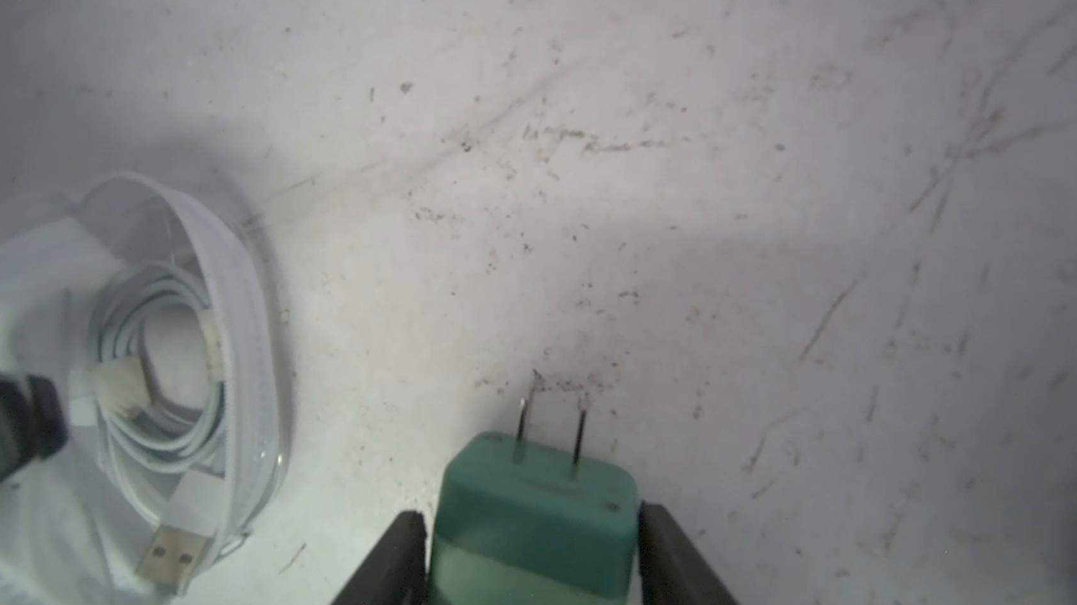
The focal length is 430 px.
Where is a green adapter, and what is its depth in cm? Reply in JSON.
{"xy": [537, 510], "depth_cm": 8.4}
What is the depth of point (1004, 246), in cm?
8.9
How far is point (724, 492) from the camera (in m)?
0.101
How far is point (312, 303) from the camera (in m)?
0.125
